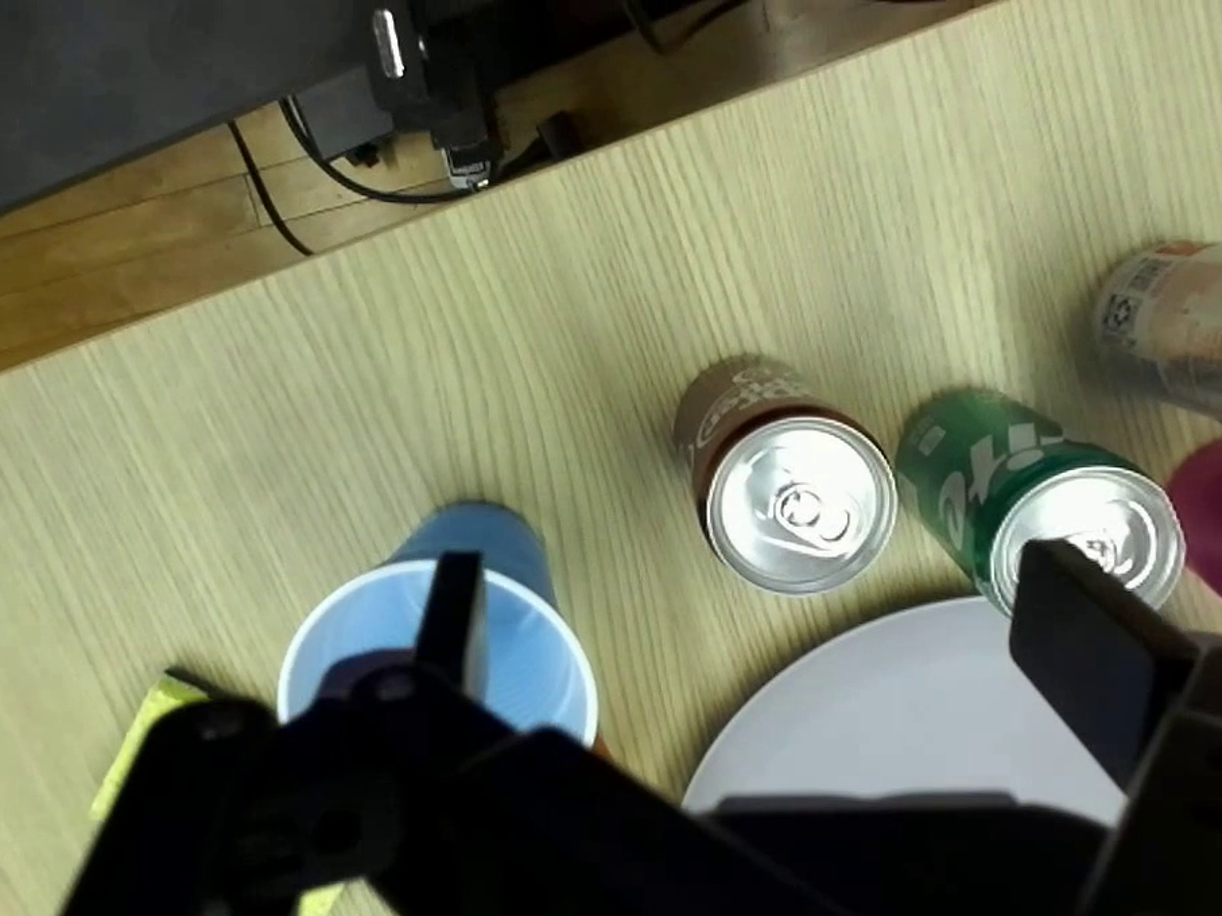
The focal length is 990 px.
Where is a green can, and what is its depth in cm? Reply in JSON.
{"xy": [955, 464], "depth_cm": 32.4}
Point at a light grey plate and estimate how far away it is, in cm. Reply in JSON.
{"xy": [893, 714], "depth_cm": 40.9}
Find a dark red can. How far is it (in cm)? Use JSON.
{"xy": [799, 505], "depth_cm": 27.6}
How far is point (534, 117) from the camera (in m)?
1.100
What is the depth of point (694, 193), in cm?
36.2
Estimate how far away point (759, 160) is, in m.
0.358
